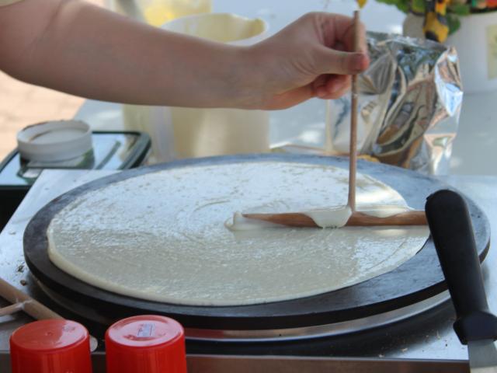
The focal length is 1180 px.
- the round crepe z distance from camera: 1032 millimeters.
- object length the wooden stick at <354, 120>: 184 millimeters.
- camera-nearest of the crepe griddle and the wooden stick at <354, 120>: The crepe griddle.
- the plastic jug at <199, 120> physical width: 176 millimeters.
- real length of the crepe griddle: 368 millimeters.
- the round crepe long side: 340 millimeters.
